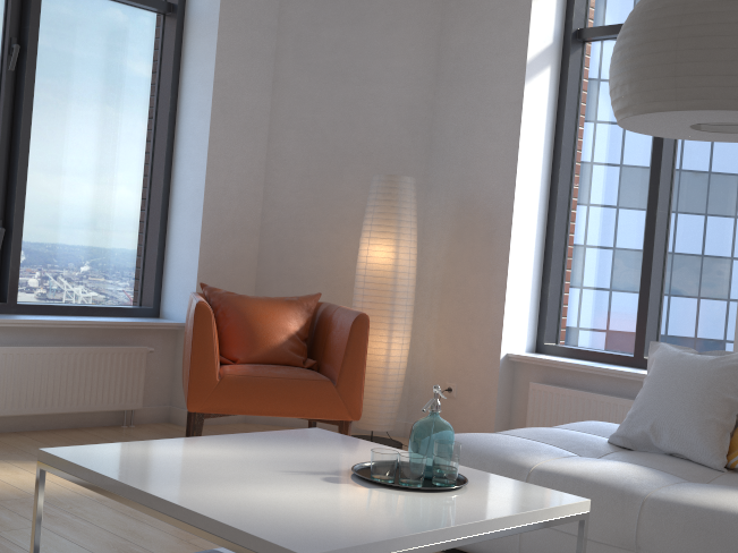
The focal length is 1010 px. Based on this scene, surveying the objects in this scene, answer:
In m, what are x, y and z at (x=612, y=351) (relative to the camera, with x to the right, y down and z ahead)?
(1.37, 0.42, 5.78)

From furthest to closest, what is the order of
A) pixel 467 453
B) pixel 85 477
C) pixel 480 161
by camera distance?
pixel 480 161 > pixel 467 453 > pixel 85 477

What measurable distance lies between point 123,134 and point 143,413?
165 cm

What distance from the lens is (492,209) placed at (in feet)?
19.1

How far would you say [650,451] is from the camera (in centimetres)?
383

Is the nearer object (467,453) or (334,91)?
(467,453)

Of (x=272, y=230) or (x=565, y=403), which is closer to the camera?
(x=565, y=403)

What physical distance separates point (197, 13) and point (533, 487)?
13.2 feet

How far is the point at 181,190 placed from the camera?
5948 millimetres

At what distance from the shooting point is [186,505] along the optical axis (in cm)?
231

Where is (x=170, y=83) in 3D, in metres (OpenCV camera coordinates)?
(-1.19, -1.16, 5.99)

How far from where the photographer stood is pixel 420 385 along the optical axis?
241 inches

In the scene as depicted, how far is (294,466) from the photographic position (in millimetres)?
2867

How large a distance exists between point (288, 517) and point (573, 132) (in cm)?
419

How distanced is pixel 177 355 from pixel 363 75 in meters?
2.03

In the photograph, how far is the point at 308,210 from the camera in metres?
6.14

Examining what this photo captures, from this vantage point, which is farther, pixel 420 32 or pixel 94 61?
pixel 420 32

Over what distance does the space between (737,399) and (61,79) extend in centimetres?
391

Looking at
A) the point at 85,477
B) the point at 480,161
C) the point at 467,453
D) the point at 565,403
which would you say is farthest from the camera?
the point at 480,161

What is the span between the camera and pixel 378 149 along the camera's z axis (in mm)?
6146

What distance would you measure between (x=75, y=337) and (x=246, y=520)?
3.45 m

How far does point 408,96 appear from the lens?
615cm

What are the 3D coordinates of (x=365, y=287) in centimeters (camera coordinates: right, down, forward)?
(-2, 6, 567)
